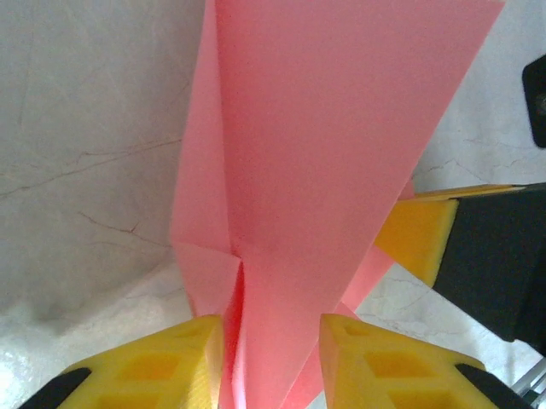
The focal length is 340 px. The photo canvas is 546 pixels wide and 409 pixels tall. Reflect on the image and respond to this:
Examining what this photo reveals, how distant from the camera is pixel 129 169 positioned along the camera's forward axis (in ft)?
0.337

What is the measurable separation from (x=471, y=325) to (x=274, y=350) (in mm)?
222

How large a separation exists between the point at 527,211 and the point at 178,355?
0.400 ft

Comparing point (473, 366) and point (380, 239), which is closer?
point (473, 366)

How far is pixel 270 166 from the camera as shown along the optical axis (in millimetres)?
117

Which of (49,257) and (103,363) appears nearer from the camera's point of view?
(103,363)

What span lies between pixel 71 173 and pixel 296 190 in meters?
0.069

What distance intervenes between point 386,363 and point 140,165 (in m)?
0.087

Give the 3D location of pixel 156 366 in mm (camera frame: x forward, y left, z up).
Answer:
(71, 24, -35)

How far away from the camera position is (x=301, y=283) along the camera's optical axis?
0.122 m

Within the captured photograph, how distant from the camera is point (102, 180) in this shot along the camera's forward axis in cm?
9.9

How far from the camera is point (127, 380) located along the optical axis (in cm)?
6.1

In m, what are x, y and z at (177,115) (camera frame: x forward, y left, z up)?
(0.108, 0.029, 0.029)

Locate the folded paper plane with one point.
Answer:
(341, 128)

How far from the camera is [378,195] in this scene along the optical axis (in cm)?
11.1

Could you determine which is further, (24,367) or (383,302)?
(383,302)

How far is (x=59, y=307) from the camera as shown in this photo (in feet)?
0.322

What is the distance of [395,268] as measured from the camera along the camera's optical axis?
0.196 meters
